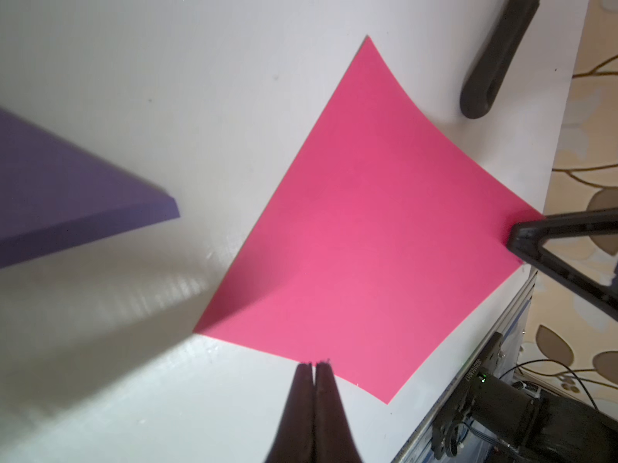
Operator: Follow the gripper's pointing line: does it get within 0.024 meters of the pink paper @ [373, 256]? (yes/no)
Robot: No.
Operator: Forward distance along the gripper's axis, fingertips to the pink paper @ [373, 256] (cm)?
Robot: 6.7 centimeters.
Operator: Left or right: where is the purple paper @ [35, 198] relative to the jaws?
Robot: Left.
